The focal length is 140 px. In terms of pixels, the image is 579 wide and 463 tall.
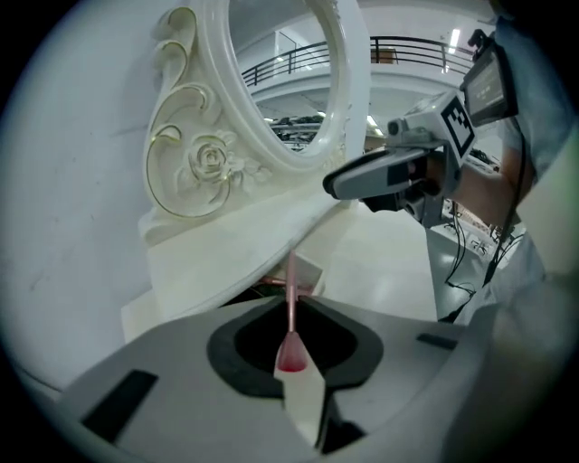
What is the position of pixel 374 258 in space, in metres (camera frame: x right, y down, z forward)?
(0.192, 0.061, 0.277)

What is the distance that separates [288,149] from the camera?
10.26 inches

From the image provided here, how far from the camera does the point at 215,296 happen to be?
106 mm

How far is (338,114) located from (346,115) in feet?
0.190

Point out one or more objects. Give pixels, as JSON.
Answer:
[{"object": "slim pink makeup stick", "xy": [290, 348]}]

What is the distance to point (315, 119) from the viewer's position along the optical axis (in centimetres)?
307.2

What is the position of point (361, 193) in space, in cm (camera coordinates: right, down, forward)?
(6.5, -3.4, 11.3)

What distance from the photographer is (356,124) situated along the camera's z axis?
560 millimetres

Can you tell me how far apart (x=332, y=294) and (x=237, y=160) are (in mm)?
267

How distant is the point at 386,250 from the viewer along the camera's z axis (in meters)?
0.296

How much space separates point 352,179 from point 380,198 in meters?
0.060

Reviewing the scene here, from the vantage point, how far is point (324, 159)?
1.312 feet

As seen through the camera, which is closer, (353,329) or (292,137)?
(353,329)

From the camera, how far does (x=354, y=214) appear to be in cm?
46.0

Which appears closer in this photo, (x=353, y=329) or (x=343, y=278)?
(x=353, y=329)

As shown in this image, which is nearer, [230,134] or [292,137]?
[230,134]

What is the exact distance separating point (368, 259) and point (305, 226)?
0.172 metres

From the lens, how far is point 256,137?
19.1cm
